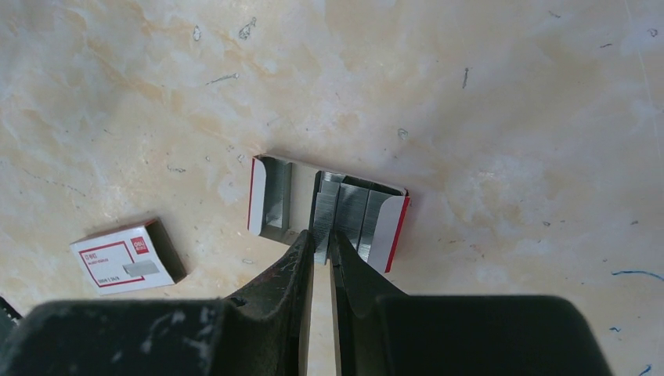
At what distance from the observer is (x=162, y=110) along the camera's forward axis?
169mm

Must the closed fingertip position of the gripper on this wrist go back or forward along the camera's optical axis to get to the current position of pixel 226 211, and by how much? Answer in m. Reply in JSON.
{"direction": "forward", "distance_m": 0.030}

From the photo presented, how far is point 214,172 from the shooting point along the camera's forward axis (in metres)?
0.17

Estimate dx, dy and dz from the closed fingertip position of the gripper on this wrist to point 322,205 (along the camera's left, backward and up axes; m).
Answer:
(0.001, -0.008, 0.013)

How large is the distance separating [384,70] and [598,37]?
0.07 metres

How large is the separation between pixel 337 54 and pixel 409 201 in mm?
69

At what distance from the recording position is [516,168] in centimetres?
13.1

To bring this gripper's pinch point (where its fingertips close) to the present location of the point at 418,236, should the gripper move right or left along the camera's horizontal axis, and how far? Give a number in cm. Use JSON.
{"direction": "right", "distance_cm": 4.3}

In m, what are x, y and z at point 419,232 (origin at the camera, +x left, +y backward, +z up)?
(-0.039, -0.152, -0.019)

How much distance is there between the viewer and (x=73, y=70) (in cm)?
17.6

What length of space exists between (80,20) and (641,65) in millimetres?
236

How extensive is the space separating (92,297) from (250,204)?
165 millimetres

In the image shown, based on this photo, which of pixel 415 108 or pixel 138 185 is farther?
pixel 138 185

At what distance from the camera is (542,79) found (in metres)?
0.12

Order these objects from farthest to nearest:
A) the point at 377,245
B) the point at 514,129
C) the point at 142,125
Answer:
the point at 142,125 > the point at 377,245 > the point at 514,129

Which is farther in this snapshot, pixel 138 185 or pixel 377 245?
pixel 138 185

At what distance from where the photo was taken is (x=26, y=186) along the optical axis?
0.720ft

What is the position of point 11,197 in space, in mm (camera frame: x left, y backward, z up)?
(218, -228, -5)

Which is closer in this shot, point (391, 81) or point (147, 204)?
point (391, 81)

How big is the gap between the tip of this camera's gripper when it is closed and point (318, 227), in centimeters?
1.2

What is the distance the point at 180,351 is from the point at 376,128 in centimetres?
12.3

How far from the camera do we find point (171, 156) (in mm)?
177

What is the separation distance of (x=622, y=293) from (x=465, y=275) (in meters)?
0.06

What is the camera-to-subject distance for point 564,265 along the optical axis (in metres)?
0.14

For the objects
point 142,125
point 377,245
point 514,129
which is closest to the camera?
point 514,129

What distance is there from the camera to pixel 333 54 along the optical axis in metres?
0.14

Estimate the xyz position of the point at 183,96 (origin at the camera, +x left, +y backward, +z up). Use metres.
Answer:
(0.072, -0.163, 0.045)
